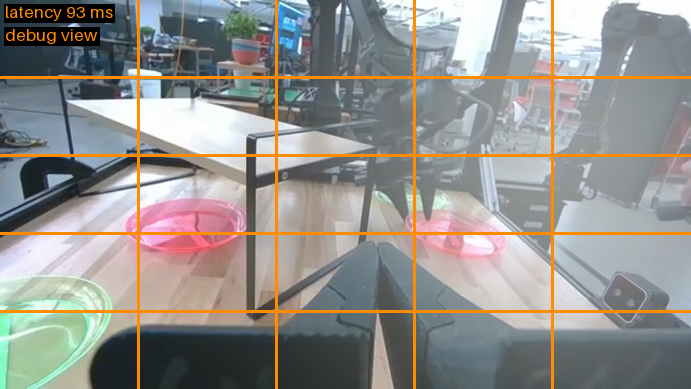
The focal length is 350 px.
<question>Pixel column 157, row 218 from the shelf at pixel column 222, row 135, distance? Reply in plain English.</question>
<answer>I get 19.8 centimeters.</answer>
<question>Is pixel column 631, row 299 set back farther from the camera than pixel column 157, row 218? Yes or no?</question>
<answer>no</answer>
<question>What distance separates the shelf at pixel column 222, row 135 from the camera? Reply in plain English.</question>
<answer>Looks like 39.9 centimeters.</answer>
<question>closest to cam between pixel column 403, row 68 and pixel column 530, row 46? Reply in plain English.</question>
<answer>Should be pixel column 403, row 68.</answer>
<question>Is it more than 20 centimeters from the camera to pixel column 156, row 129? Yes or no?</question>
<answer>yes</answer>
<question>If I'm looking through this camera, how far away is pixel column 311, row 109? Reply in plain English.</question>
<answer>Its depth is about 70.3 centimeters.</answer>
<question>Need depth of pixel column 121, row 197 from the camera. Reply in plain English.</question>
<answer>It's roughly 56.2 centimeters from the lens.</answer>
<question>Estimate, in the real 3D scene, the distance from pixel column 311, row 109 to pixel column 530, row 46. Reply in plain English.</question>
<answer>roughly 463.2 centimeters</answer>
